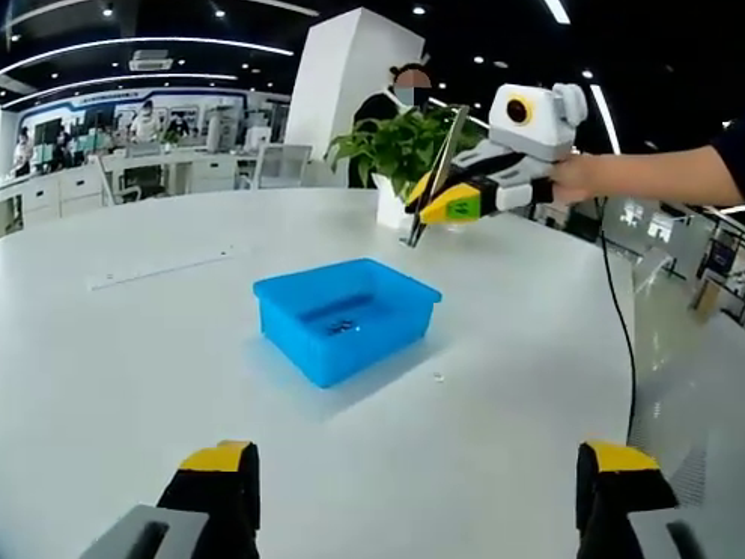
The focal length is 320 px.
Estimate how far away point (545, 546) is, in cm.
15.3
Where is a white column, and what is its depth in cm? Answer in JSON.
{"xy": [351, 53], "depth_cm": 245.9}
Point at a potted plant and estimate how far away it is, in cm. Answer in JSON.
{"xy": [395, 151], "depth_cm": 65.2}
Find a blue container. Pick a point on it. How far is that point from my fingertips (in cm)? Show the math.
Where the fingertips would meet: pixel (425, 453), depth ≈ 11.6 cm
Blue container: pixel (340, 317), depth ≈ 35.9 cm
Ahead = object depth − fingertip depth = 35.9 − 11.6 = 24.3 cm
Right of the fingertips ≈ -9.0 cm
Down from the fingertips ≈ -4.4 cm
Distance = √(ahead² + right² + down²) = √(24.3² + (-9.0)² + (-4.4)²) = 26.3 cm
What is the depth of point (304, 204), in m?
0.867
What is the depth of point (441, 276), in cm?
55.2
